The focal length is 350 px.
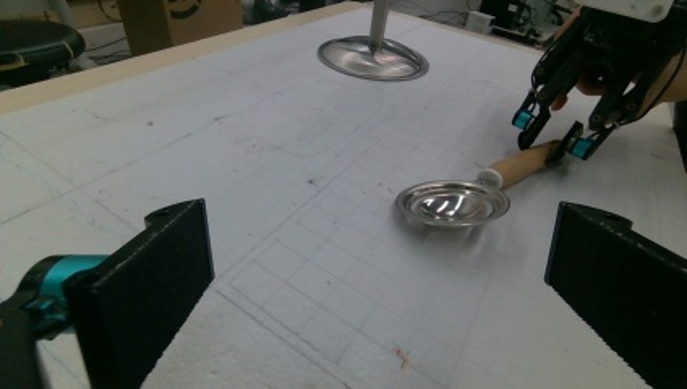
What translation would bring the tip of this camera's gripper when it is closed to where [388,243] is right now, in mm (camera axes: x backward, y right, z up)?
(-109, 18, -24)

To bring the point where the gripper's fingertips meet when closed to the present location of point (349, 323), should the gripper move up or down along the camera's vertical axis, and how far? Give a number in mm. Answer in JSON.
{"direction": "down", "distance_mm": 58}

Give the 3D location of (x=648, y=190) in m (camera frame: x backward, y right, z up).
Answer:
(-0.302, 0.264, 0.004)

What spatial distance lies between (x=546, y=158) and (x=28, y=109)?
1.443ft

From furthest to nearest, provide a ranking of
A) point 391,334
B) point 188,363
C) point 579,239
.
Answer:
1. point 391,334
2. point 188,363
3. point 579,239

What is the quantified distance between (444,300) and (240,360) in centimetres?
11.0

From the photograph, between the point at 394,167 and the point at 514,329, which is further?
the point at 394,167

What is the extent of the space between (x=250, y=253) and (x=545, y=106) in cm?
26.6

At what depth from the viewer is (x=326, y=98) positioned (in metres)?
0.368

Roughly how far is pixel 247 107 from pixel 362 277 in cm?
21.3

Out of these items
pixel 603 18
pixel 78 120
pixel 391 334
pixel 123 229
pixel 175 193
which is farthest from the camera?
pixel 78 120

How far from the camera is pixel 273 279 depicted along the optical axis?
19.3 centimetres

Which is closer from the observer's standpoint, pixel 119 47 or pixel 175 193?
pixel 175 193

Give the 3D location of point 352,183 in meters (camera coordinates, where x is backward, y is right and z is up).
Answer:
(-0.264, 0.007, 0.008)

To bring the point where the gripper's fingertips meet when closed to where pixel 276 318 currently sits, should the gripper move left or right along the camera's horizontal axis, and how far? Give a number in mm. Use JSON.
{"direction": "left", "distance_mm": 43}

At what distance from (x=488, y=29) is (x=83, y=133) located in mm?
3146

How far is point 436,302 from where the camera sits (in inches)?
7.62

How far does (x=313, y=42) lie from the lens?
0.493m

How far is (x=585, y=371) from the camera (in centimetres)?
17.2

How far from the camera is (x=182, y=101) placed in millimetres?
332

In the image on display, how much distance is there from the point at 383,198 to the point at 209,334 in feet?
0.469

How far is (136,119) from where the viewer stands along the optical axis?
299 mm

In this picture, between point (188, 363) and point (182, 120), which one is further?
point (182, 120)

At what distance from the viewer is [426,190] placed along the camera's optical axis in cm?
25.9

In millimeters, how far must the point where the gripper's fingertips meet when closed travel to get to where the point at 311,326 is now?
88

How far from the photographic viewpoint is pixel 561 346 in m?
0.182

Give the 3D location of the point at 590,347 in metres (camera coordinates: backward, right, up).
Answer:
(-0.182, 0.129, -0.080)
